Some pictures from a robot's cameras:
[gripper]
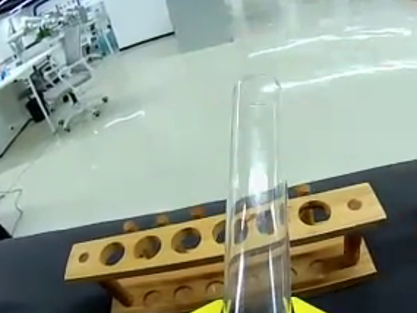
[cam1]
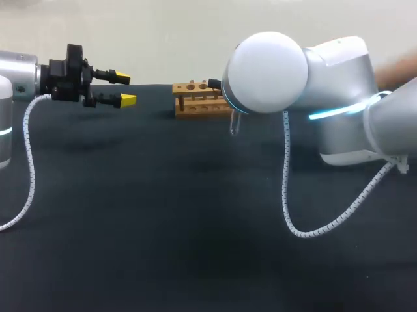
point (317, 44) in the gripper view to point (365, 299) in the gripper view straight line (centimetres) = 323
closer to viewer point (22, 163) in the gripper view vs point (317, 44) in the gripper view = point (22, 163) in the gripper view
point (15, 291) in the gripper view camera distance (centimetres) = 31
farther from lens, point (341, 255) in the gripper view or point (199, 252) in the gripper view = point (341, 255) in the gripper view
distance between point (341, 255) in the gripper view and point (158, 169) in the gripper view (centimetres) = 167
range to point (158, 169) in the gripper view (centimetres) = 185
